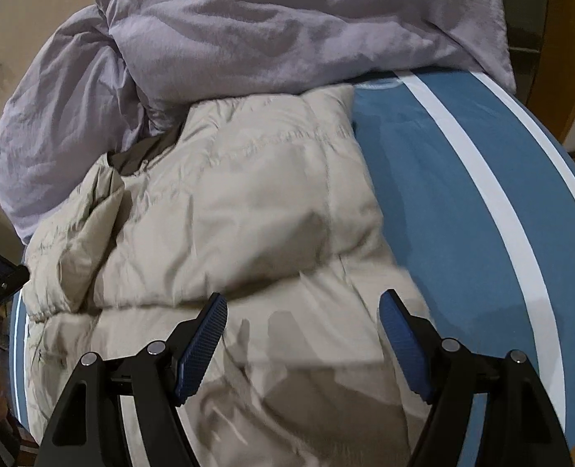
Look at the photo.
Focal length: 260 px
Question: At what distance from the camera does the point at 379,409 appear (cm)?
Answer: 10.3 cm

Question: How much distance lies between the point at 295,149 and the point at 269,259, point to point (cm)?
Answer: 7.7 cm

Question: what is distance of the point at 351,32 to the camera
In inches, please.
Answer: 9.5 in

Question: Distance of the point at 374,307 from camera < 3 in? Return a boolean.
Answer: false

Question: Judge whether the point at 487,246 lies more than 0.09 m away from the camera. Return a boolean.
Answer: true

